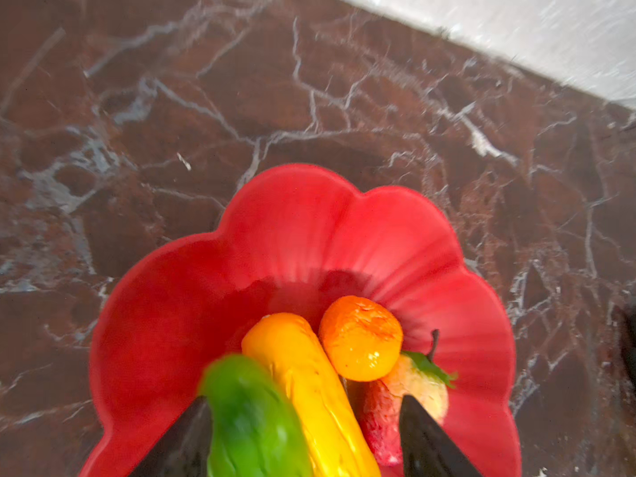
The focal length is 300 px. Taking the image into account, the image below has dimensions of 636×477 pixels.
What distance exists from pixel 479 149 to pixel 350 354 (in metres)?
0.246

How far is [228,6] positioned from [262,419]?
0.255 meters

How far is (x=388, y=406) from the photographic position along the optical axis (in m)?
0.178

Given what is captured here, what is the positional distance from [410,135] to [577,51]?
293 millimetres

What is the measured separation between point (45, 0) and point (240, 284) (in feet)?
0.646

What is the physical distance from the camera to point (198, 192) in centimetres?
19.1

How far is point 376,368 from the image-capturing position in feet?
0.579

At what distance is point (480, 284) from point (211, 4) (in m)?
0.266

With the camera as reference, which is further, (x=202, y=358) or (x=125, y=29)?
(x=125, y=29)

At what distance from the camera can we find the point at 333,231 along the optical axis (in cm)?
19.4

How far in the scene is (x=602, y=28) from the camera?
35.7 centimetres

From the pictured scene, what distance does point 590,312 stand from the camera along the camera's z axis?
34.3 cm

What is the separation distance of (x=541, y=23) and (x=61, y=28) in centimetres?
44.8

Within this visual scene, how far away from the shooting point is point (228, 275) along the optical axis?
165 millimetres

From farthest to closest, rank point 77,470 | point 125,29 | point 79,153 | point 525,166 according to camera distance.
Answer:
point 525,166 > point 125,29 > point 79,153 > point 77,470

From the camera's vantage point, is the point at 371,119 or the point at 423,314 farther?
the point at 371,119

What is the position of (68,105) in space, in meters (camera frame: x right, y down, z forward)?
(-0.146, -0.073, 0.169)

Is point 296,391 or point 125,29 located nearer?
point 296,391

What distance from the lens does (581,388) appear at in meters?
0.316

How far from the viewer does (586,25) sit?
1.160 feet

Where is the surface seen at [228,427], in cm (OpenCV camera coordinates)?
(-3.6, 7.1, 11.7)

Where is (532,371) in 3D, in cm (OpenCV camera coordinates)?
(20.2, 11.8, 29.1)

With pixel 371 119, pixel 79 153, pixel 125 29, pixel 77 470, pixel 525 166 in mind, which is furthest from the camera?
pixel 525 166
